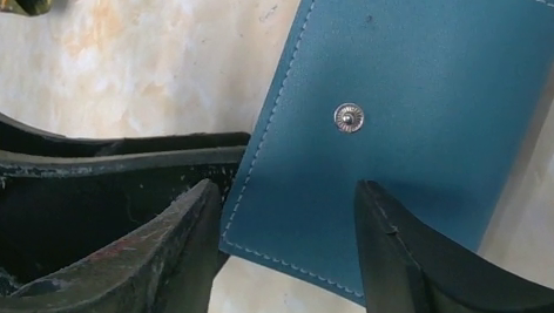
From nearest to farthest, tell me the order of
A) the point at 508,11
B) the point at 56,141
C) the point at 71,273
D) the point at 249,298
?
the point at 71,273
the point at 508,11
the point at 56,141
the point at 249,298

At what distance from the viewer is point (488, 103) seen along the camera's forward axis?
0.443 feet

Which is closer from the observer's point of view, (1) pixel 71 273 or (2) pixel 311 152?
(1) pixel 71 273

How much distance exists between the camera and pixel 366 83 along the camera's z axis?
143 mm

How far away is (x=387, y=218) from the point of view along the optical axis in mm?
111

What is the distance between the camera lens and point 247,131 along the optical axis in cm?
22.4

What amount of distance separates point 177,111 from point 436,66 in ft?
0.542

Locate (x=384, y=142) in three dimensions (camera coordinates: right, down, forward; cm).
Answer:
(3.1, -0.4, 14.4)

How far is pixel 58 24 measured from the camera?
383 mm

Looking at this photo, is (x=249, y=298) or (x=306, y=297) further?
(x=249, y=298)

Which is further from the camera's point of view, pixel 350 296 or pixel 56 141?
pixel 56 141

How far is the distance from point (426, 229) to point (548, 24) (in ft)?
0.227

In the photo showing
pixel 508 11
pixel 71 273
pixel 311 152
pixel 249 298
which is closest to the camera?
pixel 71 273

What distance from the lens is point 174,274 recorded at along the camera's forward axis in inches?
3.81

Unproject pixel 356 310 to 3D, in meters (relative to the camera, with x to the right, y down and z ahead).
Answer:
(0.030, 0.056, 0.190)

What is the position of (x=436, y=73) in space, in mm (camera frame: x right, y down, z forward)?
(44, -23, 137)

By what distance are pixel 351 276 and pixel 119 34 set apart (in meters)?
0.232

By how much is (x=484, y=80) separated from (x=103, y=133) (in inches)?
10.08

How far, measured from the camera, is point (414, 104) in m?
0.140

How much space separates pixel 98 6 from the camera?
338 mm

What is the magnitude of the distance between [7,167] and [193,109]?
133mm

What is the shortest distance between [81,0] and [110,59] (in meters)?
0.064

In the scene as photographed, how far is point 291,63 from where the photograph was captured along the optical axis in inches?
5.83
